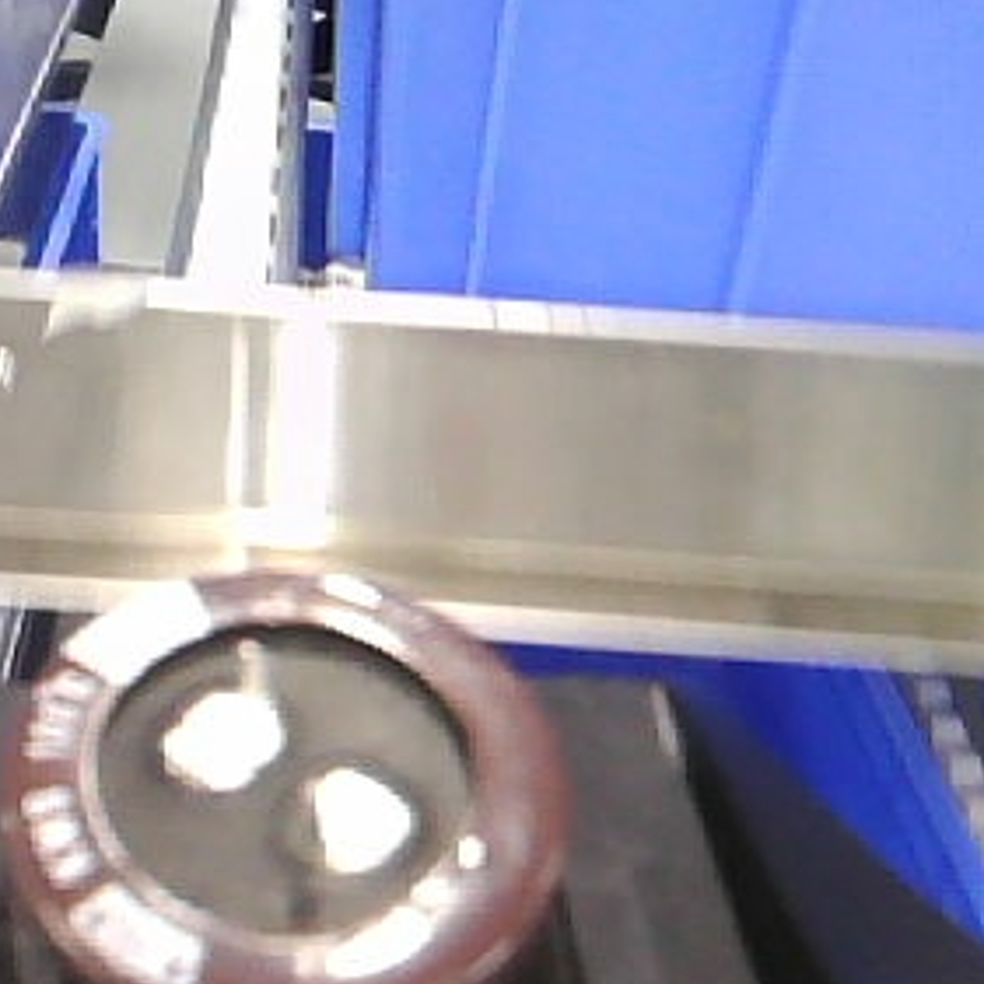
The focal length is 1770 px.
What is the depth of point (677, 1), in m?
0.390
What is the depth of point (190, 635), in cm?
9.5
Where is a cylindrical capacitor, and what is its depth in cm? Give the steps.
Pixel: (288, 793)
Edge pixels: (15, 903), (548, 903)
Apparent span = 548 - 15 = 533 px
Actual span: about 2.5 cm
Distance from the camera = focal length * actual span / apparent span = 1770 * 2.5 / 533 = 8.3 cm
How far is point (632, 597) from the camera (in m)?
0.457
